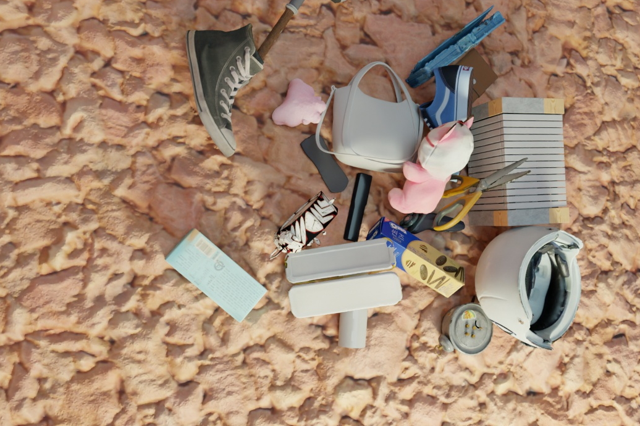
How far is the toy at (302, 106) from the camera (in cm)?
107.6
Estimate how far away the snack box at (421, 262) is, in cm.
111.6
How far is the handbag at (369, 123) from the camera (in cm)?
110.8
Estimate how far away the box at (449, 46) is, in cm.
117.8
